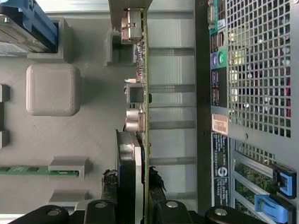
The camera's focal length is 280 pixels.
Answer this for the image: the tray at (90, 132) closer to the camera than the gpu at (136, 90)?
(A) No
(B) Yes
A
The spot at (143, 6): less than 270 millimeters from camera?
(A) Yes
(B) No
A
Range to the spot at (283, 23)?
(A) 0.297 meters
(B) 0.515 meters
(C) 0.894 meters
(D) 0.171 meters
D
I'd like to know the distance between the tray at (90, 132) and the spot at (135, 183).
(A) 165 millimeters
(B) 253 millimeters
A
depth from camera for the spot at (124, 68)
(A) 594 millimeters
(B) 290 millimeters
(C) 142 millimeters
B
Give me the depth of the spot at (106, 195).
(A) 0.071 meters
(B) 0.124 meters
B
